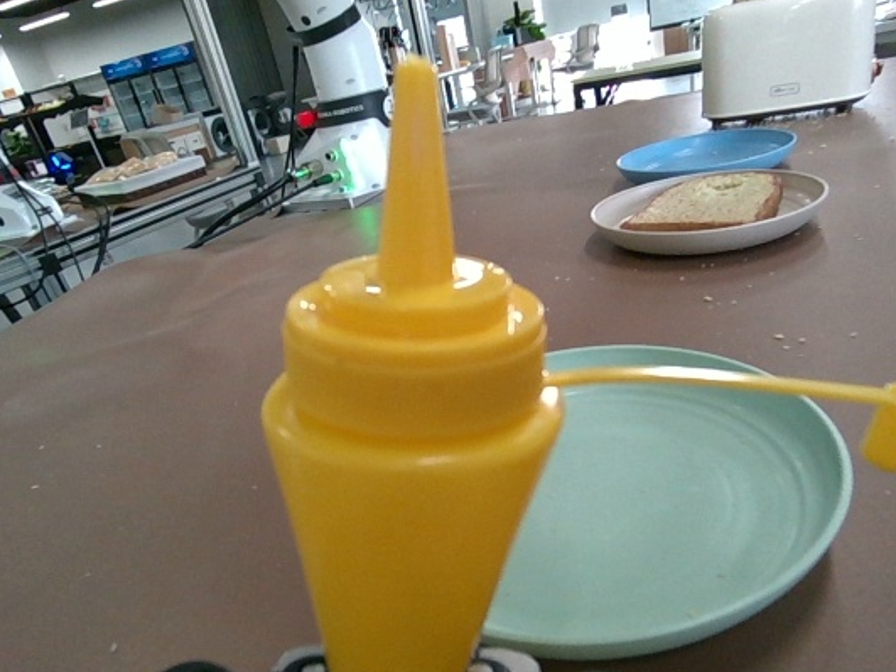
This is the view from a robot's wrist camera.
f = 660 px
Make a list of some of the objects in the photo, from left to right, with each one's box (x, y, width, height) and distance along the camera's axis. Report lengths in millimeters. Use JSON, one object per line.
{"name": "green plate", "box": [484, 346, 368, 314], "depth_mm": 258}
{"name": "white plate", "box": [591, 171, 238, 84], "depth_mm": 566}
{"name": "blue plate", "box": [618, 128, 178, 56], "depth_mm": 795}
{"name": "bread slice", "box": [621, 171, 162, 60], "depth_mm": 578}

